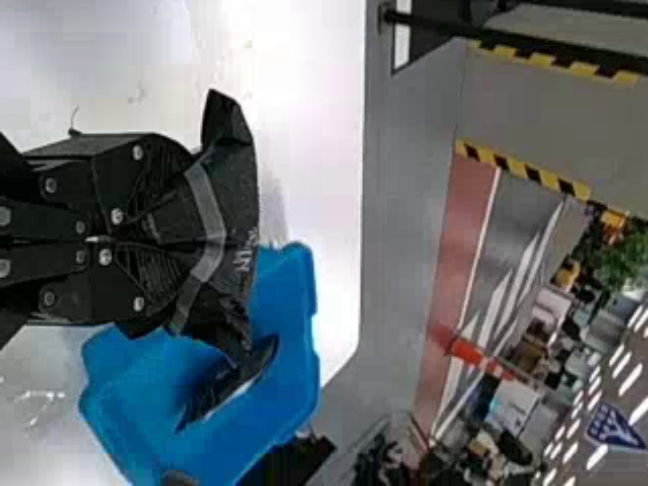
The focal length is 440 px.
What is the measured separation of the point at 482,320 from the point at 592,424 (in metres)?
1.767

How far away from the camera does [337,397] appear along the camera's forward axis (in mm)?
3061

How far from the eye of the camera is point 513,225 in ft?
15.325

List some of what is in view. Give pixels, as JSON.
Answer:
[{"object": "black packet", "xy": [231, 217]}]

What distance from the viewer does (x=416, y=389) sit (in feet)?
15.411

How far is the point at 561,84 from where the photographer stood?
205.6cm

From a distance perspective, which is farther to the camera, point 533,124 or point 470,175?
point 470,175

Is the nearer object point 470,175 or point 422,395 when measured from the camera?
point 470,175

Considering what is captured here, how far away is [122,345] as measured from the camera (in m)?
0.352

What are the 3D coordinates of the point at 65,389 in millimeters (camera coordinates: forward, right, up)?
(382, -224, -128)

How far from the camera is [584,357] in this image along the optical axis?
8892 mm

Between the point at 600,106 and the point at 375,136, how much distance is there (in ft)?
3.455

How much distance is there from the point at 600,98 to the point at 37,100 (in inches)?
90.71

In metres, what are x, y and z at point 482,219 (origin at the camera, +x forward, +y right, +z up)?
(3.777, 1.379, 0.203)

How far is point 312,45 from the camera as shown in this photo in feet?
1.398

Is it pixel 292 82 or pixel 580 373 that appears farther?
pixel 580 373

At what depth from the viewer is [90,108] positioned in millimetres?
299

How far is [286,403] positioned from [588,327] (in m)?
10.421
